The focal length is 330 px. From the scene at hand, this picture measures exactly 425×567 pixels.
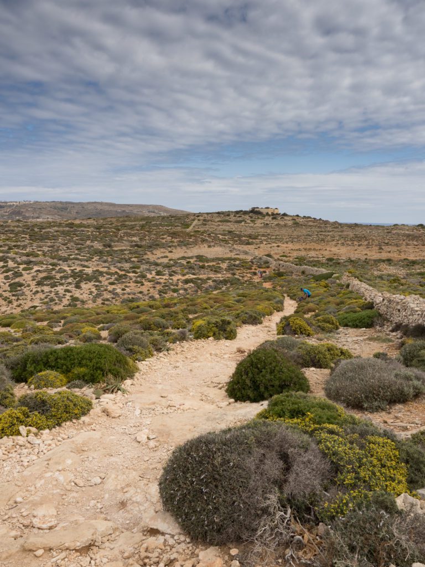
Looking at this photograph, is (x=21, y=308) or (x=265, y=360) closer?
(x=265, y=360)

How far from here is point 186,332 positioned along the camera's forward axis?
13.5 m

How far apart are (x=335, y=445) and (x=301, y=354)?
555 cm

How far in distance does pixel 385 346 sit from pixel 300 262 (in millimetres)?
34593

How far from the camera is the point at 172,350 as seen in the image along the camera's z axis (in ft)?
39.1

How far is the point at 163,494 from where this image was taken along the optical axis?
4.00m

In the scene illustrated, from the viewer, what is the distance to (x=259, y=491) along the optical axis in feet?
11.6

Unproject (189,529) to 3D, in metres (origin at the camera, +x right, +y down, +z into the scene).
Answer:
(-0.25, 2.72, 3.63)

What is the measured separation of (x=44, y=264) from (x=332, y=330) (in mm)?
34518

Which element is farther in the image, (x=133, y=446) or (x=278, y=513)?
(x=133, y=446)

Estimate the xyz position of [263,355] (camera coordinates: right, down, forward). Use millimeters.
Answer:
(1242, 1772, 8039)

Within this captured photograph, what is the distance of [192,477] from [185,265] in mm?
40858

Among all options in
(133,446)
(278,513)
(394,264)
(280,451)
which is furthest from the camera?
(394,264)

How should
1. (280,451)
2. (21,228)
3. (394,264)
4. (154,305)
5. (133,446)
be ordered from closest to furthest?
1. (280,451)
2. (133,446)
3. (154,305)
4. (394,264)
5. (21,228)

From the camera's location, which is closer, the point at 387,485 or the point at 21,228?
the point at 387,485

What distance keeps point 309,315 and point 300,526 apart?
48.1 feet

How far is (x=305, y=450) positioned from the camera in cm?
410

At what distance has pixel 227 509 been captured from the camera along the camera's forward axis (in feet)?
11.4

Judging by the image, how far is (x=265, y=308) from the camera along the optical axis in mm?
18953

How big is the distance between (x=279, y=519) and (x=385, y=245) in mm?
60958

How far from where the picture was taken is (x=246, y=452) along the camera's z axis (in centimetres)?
393

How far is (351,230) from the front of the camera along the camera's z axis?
3123 inches

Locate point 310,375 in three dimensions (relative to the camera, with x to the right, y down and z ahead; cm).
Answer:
(264, 249, 885)
